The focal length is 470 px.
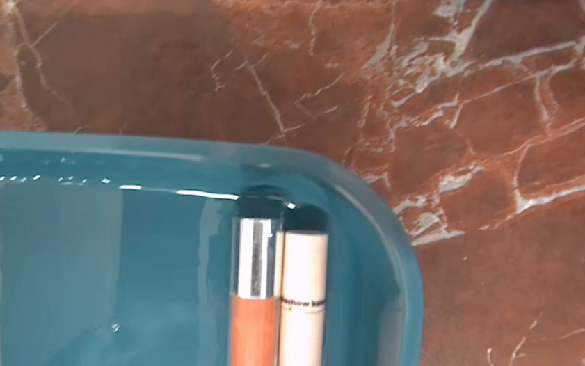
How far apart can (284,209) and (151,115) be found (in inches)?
2.92

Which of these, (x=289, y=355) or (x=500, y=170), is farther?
(x=500, y=170)

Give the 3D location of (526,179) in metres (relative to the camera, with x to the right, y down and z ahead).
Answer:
(0.094, 0.001, 0.226)

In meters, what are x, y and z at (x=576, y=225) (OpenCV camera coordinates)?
(0.114, 0.019, 0.228)

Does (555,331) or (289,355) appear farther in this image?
(555,331)

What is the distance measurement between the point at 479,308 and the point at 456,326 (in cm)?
1.2

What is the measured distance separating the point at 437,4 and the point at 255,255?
12.1cm

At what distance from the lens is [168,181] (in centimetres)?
20.9

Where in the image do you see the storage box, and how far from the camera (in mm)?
(33, 304), 213 mm

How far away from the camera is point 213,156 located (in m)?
0.152

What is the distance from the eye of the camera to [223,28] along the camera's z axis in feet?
0.716

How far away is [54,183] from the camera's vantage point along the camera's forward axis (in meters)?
0.211

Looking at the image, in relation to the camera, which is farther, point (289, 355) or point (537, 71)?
point (537, 71)

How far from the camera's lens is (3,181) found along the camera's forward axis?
0.210m

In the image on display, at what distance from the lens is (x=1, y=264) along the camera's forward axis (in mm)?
212

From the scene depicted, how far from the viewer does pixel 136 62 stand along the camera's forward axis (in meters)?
0.216

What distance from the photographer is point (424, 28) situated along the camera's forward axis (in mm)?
222
